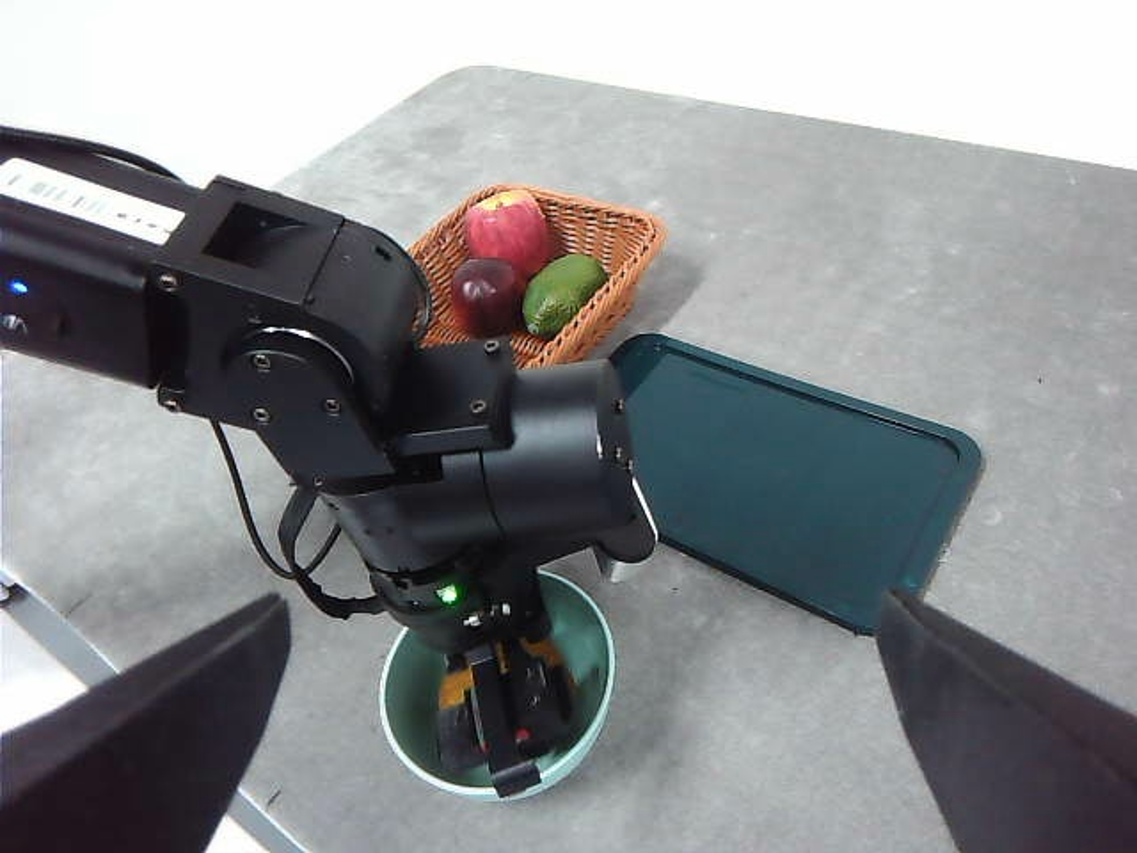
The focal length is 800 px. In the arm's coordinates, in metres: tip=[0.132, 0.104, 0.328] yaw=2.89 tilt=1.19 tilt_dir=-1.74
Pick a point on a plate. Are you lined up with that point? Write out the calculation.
Plate: at (800, 482)
Spot straight below the gripper: below the image
Gap right in the image: about 0.086 m
Gap up in the image: about 0.280 m
Image right, in the arm's axes = (cos(yaw), sin(yaw)) = (cos(2.89), sin(2.89)) = (-0.969, 0.249)
Image up, in the arm's axes = (-sin(yaw), cos(yaw)) = (-0.249, -0.969)
Move = gap right * image right + gap up * image up = 0.086 * (-0.969, 0.249) + 0.280 * (-0.249, -0.969) = (-0.153, -0.250) m
Target = tip + move = (0.132, 0.104) + (-0.153, -0.250) = (-0.021, -0.146) m
Distance to move = sqrt((-0.153)^2 + (-0.250)^2) = 0.293 m
Lined up (within 0.02 m)? 0.293 >= 0.02, so no
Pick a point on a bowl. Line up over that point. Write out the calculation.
Bowl: at (587, 649)
Spot straight below the gripper: below the image
Gap right in the image: about -0.049 m
Gap up in the image: about 0.160 m
Image right, in the arm's axes = (cos(yaw), sin(yaw)) = (cos(2.89), sin(2.89)) = (-0.969, 0.249)
Image up, in the arm's axes = (-sin(yaw), cos(yaw)) = (-0.249, -0.969)
Move = gap right * image right + gap up * image up = -0.049 * (-0.969, 0.249) + 0.160 * (-0.249, -0.969) = (0.008, -0.167) m
Target = tip + move = (0.132, 0.104) + (0.008, -0.167) = (0.140, -0.063) m
Distance to move = sqrt(0.008^2 + (-0.167)^2) = 0.167 m
Lined up before moving (within 0.02 m)? 0.167 >= 0.02, so no
